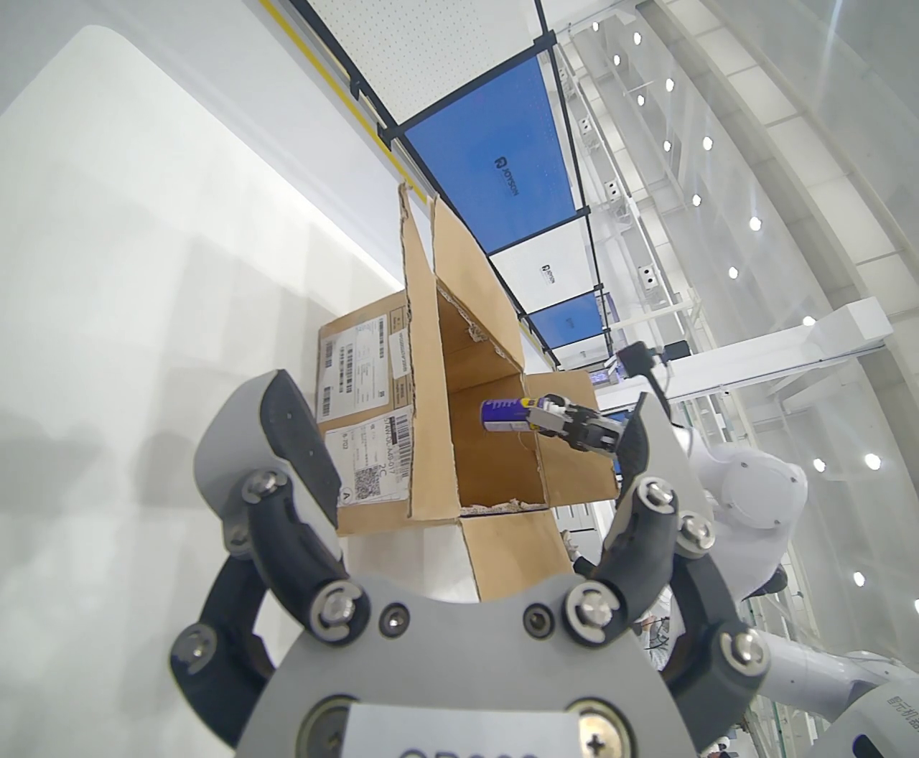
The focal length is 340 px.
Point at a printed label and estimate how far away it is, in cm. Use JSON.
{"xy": [371, 454], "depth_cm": 31.7}
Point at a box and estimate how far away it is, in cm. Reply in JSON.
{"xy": [448, 311], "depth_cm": 41.8}
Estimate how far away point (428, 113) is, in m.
2.06
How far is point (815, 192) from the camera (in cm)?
373.6
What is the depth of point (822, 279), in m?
4.01
